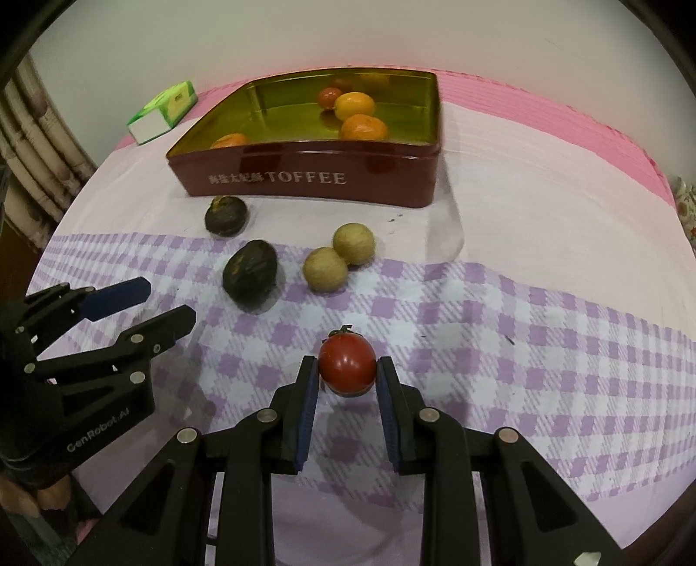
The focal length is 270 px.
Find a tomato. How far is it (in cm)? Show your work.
Location: (346, 356)
Opposite edges: (324, 340), (370, 386)
Apparent size = sqrt((370 - 324)^2 + (386 - 340)^2) = 65 px
True size ≈ 2.9 cm
Distance from the camera = focal length * true size / apparent size = 270 * 2.9 / 65 = 12.0 cm
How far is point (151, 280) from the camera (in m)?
0.18
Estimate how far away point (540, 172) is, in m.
0.18
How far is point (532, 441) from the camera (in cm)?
10.2
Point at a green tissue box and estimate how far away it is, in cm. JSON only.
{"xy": [165, 111], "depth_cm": 30.2}
